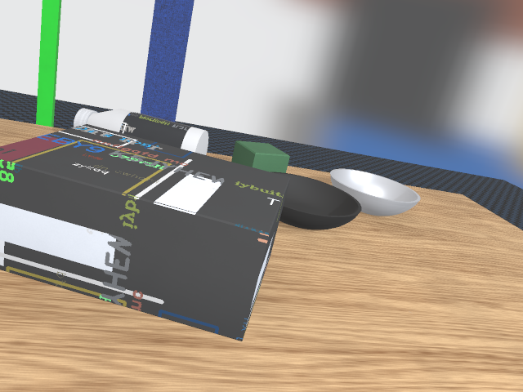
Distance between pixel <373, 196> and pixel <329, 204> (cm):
4.4
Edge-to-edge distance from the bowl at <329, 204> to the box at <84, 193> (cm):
4.1
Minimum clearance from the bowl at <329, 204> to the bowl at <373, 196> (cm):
1.1
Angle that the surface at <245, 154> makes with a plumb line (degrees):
0
